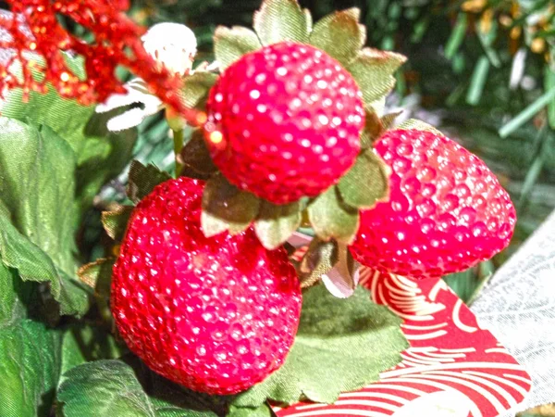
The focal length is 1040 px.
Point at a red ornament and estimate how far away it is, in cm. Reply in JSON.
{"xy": [203, 296], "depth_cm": 14.1}
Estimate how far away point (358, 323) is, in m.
0.168
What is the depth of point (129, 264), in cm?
14.6
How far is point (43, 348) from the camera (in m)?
0.158
